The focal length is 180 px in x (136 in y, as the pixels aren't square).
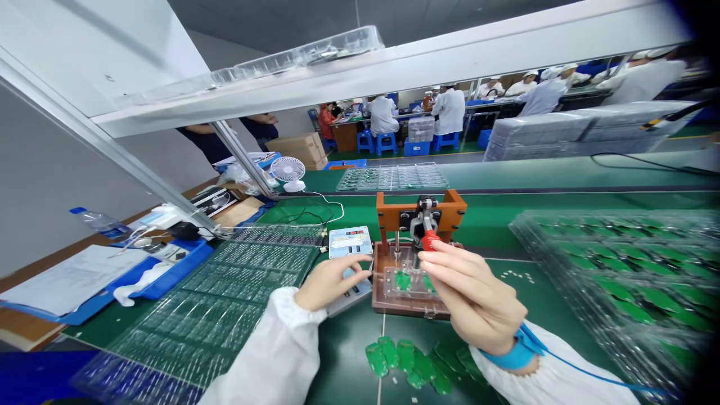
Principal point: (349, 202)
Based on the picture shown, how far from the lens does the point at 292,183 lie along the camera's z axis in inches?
37.18

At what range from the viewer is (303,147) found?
6.422ft

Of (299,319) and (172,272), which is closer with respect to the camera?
(299,319)

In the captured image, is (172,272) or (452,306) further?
(172,272)

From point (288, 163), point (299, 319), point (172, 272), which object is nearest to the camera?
point (299, 319)

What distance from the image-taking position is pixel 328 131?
13.015 feet

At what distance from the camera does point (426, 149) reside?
10.410 ft

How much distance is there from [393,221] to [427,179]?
0.65 m

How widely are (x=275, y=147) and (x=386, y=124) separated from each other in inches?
80.07

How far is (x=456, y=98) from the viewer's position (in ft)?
8.27

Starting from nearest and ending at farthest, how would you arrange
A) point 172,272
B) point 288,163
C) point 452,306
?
point 452,306
point 172,272
point 288,163

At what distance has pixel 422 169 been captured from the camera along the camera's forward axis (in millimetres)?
937

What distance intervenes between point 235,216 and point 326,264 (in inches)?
28.07

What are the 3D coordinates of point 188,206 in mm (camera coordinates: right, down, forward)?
(-527, 16, 576)

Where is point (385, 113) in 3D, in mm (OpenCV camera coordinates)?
(608, -2001, 2969)

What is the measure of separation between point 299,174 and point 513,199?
0.89 m

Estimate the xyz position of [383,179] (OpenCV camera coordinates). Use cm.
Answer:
(16.9, -15.3, 88.8)

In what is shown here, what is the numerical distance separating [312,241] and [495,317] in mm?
473

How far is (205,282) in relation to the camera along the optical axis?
0.48m

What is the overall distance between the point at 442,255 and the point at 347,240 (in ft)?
1.20

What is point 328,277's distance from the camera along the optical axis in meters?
0.28

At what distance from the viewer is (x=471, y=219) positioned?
587 mm
